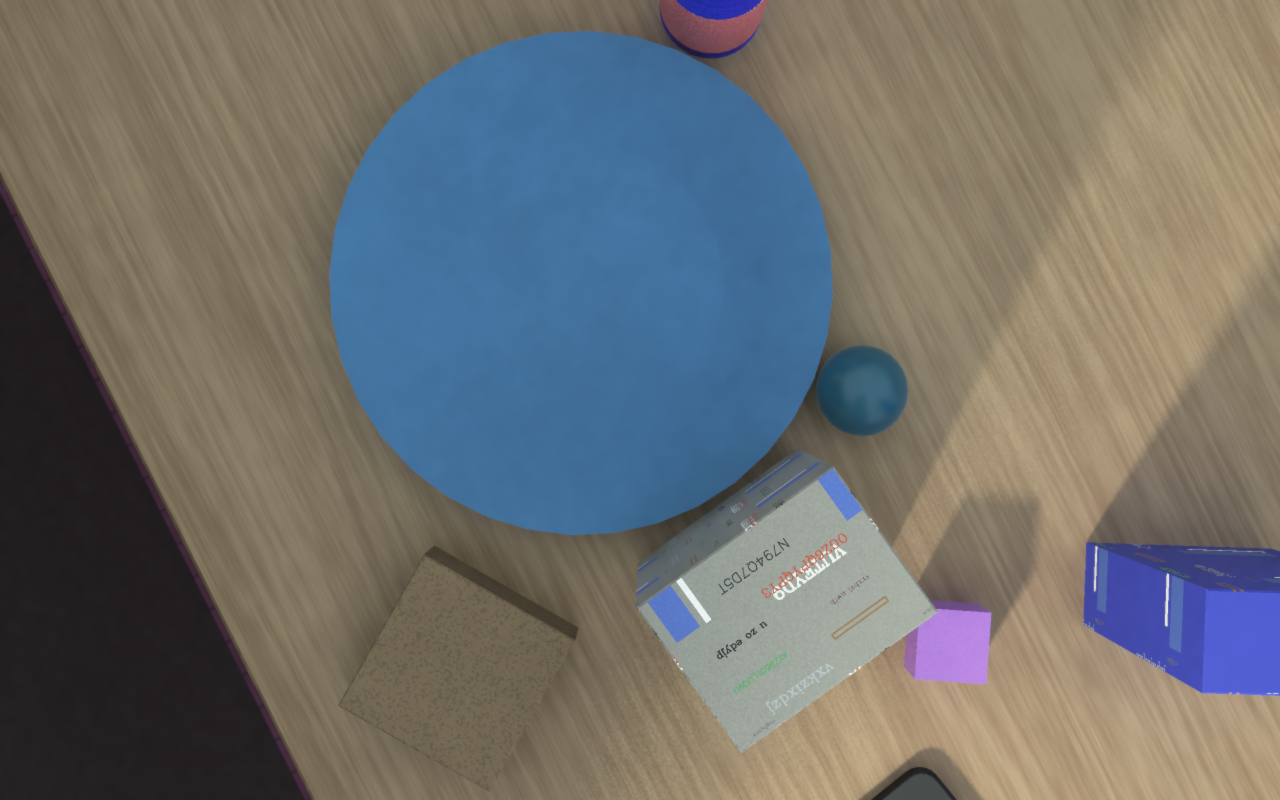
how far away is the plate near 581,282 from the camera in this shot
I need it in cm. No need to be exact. 84 cm.
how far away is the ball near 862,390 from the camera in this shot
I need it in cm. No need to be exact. 80 cm.
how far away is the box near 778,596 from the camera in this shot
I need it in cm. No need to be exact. 68 cm.
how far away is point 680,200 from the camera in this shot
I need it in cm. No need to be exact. 84 cm.
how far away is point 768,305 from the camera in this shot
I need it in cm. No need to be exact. 83 cm.
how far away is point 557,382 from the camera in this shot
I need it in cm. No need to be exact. 84 cm.
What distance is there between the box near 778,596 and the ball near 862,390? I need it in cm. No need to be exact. 15 cm.
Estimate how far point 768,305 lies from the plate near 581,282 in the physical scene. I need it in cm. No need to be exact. 9 cm.
